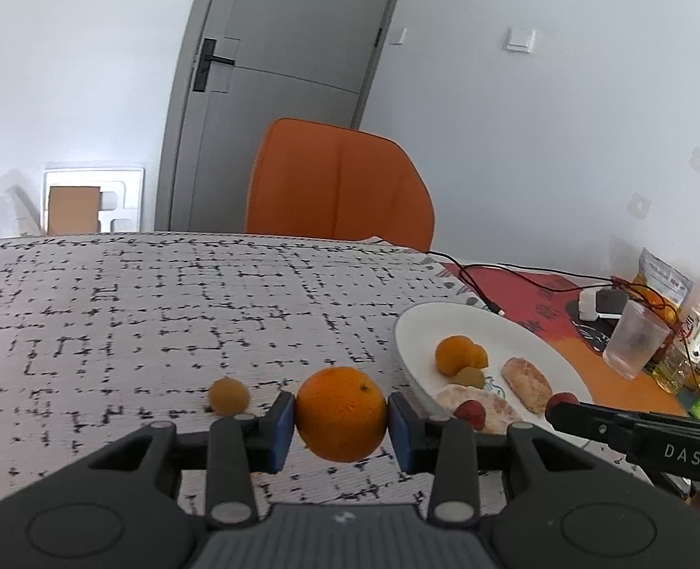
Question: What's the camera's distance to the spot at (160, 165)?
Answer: 1.43 m

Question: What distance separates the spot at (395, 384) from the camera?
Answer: 0.31 m

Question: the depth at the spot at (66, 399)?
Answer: 0.19 m

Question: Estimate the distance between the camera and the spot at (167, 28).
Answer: 1.15 m

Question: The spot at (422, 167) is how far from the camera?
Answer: 1.38 m

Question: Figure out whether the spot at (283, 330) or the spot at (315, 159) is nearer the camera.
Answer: the spot at (283, 330)

